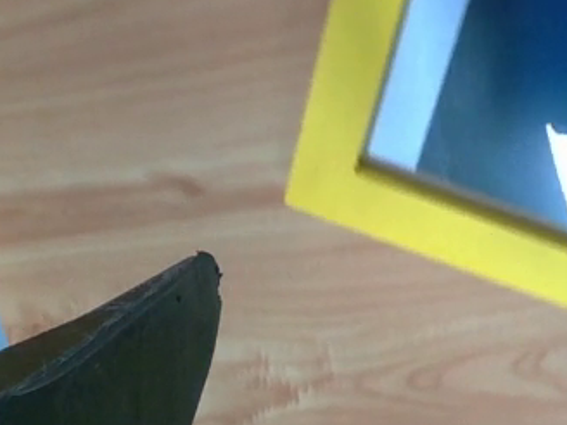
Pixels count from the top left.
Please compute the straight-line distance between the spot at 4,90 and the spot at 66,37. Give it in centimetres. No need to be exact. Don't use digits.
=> Four centimetres
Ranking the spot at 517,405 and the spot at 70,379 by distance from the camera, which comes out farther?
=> The spot at 517,405
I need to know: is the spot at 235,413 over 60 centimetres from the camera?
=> No
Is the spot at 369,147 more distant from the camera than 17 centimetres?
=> Yes
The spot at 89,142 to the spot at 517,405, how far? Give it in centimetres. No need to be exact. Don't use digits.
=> Nineteen centimetres
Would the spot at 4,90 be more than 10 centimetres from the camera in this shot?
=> Yes
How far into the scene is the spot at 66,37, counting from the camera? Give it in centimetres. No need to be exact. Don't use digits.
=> Twenty-nine centimetres
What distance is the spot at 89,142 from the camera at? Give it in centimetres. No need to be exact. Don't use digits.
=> Thirty centimetres
